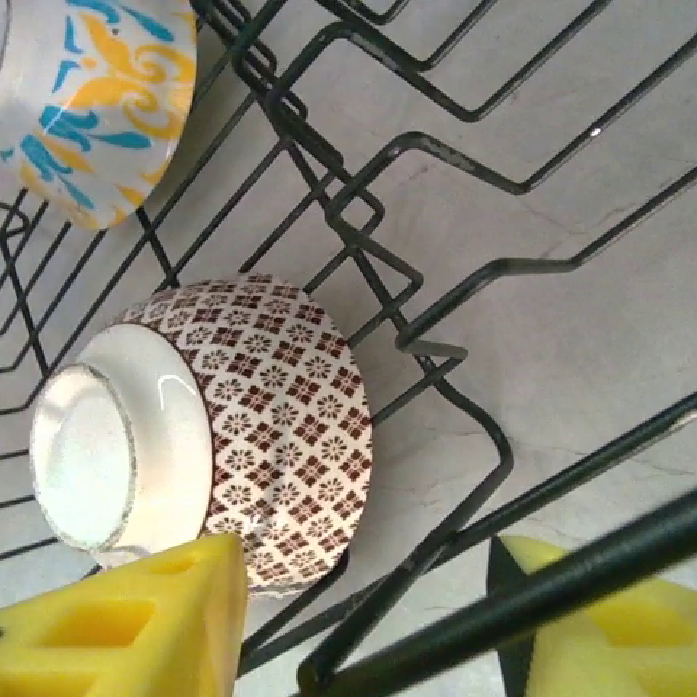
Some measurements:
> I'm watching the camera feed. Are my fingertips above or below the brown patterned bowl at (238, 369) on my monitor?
below
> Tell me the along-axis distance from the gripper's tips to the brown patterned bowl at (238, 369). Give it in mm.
approx. 65 mm
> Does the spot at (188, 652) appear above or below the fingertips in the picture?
below
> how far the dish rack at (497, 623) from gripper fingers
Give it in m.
approx. 0.037 m
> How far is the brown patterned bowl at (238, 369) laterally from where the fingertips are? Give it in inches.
1.3 in to the left
